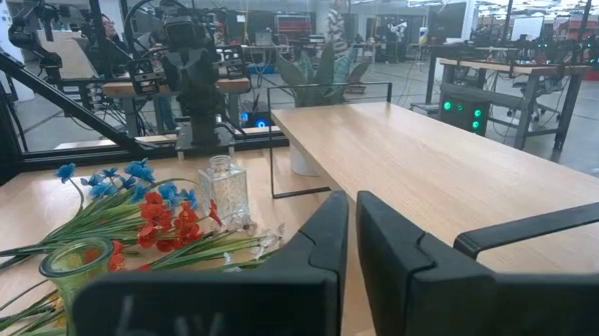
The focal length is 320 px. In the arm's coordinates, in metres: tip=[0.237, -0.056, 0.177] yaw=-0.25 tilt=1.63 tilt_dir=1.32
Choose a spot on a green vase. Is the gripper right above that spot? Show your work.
Green vase: at (76, 262)
Where the gripper would land: (348, 316)
Error right in the picture ≈ -0.160 m
Error up in the picture ≈ 0.066 m
Picture right, in the arm's axes = (cos(yaw), sin(yaw)) = (cos(-0.25), sin(-0.25)) = (0.969, -0.247)
Picture up, in the arm's axes = (-sin(yaw), cos(yaw)) = (0.247, 0.969)
Move = error right × picture right + error up × picture up = -0.160 × (0.969, -0.247) + 0.066 × (0.247, 0.969) = (-0.139, 0.103) m
New position = tip + move = (0.237, -0.056) + (-0.139, 0.103) = (0.098, 0.047) m
Distance to move = √((-0.139)² + 0.103²) = 0.173 m
Lined up (within 0.02 m)? 0.173 ≥ 0.02, so no
